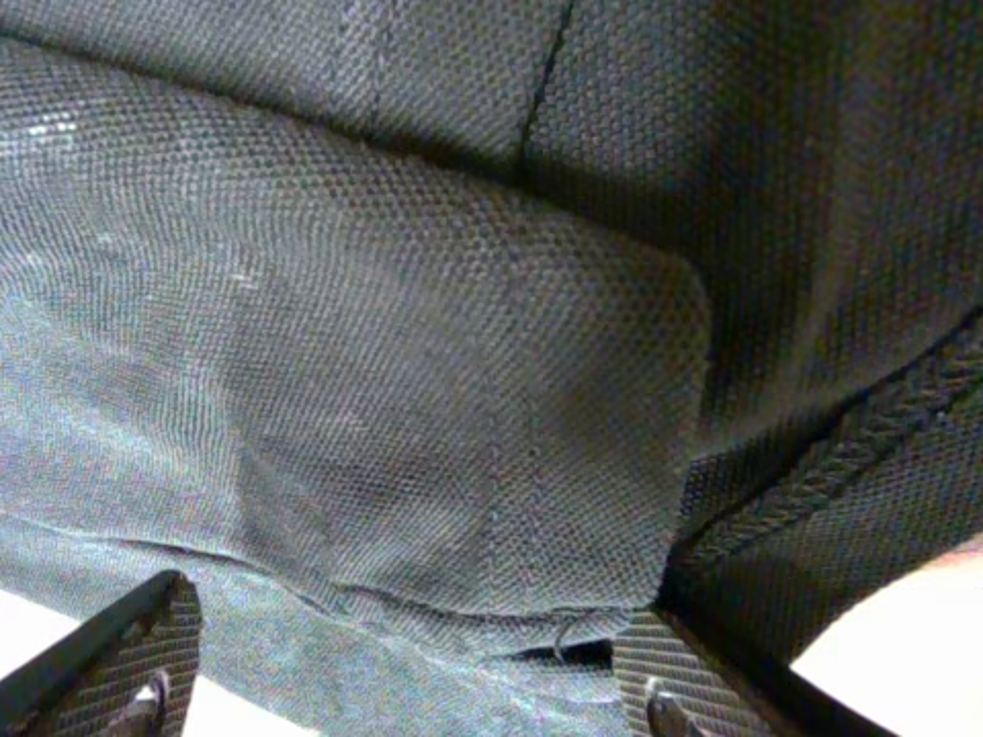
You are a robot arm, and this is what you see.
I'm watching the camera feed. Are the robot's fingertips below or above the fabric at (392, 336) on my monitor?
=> below
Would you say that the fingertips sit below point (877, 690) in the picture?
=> no
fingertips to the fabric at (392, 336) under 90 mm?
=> yes
